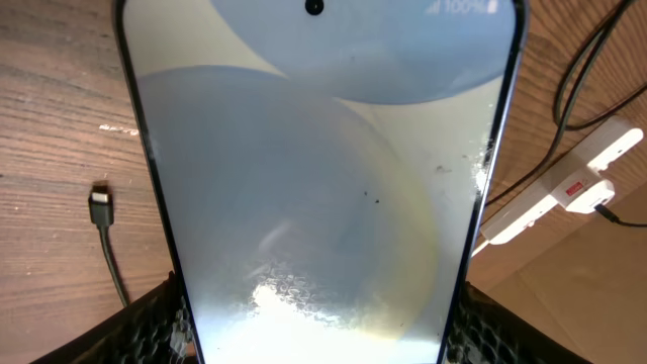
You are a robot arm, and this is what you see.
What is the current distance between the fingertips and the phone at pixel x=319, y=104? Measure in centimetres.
I'd put it at 5.8 centimetres.
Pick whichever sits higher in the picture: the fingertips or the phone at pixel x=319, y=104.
The phone at pixel x=319, y=104 is higher in the picture.
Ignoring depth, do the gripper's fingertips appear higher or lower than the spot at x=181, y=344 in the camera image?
The gripper's fingertips are higher in the camera image.
